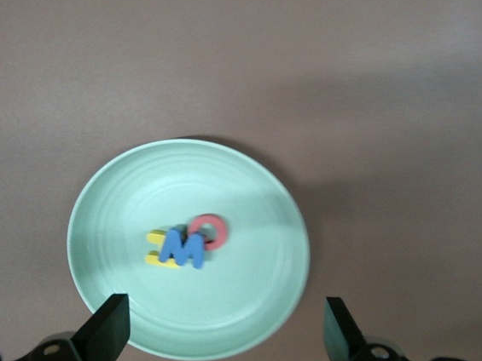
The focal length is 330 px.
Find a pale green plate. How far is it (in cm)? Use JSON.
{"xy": [254, 304], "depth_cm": 30.0}
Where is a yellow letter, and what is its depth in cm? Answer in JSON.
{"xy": [154, 259], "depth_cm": 28.9}
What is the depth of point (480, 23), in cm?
25.3
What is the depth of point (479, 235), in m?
0.295
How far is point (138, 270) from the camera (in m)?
0.299
